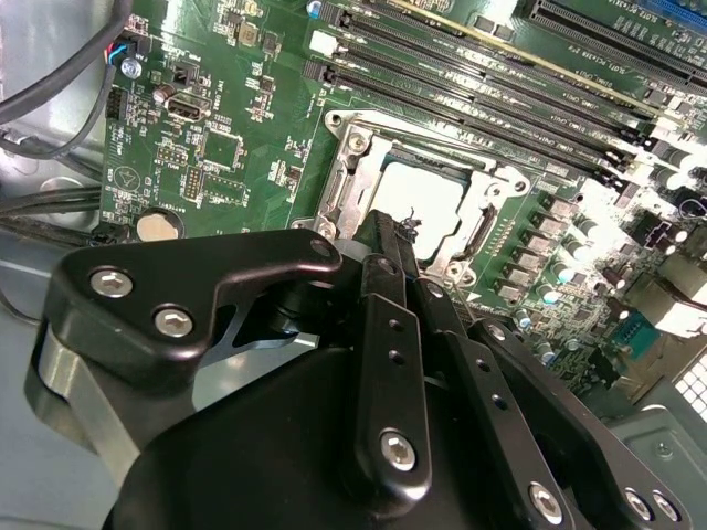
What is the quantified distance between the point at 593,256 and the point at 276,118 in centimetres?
17.7

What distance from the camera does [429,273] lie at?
8.87 inches

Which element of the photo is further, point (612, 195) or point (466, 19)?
point (612, 195)

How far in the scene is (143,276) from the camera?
2.96 inches

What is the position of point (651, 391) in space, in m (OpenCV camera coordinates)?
(0.166, 0.071, 0.239)

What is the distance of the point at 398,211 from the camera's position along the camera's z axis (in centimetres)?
20.8

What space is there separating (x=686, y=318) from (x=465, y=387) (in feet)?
0.643

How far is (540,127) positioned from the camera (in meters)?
0.194

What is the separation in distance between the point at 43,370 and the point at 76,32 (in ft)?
0.581

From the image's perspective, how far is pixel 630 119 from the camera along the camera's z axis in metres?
0.192

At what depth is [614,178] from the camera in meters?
0.195

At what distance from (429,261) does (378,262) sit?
10.1 centimetres

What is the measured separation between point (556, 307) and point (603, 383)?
0.054 m

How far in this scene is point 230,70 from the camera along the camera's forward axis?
18.3 centimetres

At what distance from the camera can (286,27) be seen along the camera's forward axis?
0.175 m

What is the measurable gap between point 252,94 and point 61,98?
0.093 meters

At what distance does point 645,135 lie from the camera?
0.622 feet

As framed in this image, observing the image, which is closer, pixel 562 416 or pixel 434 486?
pixel 434 486

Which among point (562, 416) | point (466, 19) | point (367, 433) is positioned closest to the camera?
point (367, 433)

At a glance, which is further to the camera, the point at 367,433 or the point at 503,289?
the point at 503,289

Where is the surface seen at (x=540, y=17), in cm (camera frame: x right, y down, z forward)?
(7.3, -9.4, 16.6)

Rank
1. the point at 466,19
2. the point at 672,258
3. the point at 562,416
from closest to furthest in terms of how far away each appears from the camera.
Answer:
the point at 562,416 < the point at 466,19 < the point at 672,258

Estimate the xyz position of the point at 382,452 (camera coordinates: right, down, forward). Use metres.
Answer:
(0.004, 0.027, 0.062)
